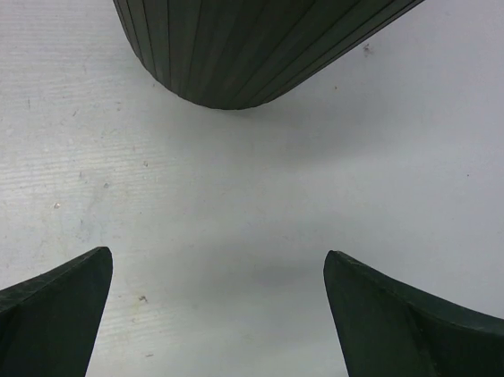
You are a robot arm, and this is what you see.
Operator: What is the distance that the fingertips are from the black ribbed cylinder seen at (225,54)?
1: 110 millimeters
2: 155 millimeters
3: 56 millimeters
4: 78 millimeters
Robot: 1
